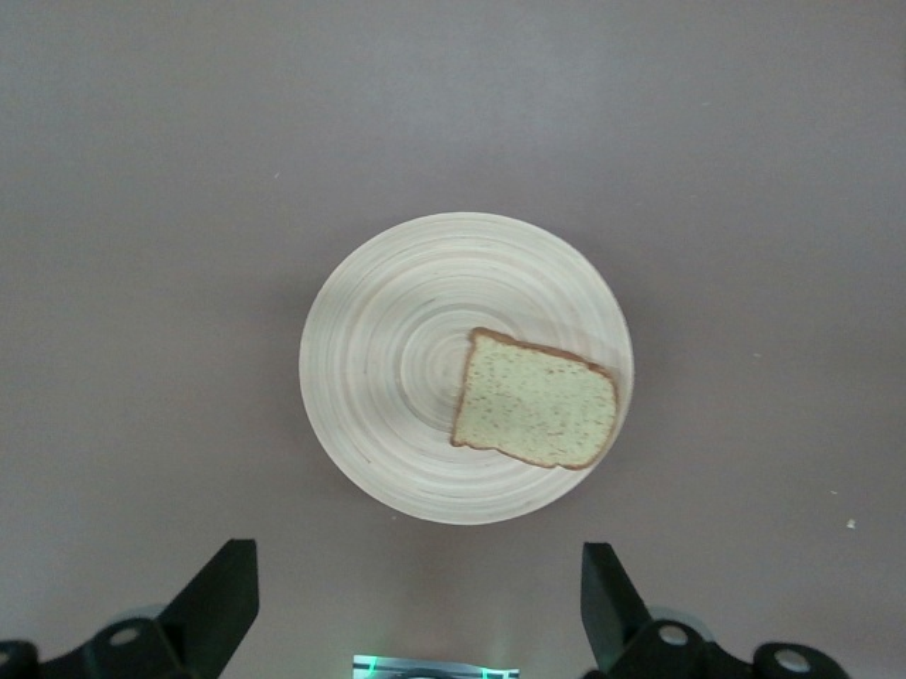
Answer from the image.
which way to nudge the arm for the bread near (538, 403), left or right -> right
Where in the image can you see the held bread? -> I'd need a view that shows the held bread, and this one doesn't.
